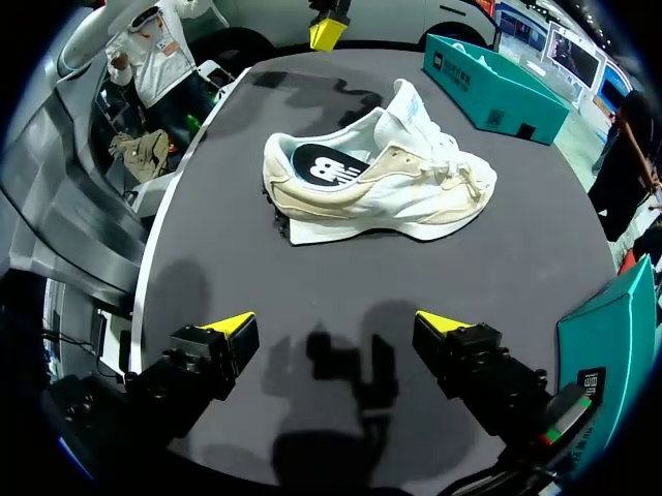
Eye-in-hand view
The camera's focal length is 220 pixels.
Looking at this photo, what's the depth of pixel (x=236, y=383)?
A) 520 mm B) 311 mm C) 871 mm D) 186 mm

D

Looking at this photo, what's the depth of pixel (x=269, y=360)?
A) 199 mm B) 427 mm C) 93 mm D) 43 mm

A

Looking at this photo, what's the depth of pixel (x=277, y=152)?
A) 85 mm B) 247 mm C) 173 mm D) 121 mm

C

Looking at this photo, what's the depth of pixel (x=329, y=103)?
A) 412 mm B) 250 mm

A

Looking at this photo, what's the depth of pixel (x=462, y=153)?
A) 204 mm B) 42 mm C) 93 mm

A

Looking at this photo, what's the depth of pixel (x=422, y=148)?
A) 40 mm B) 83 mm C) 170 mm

C

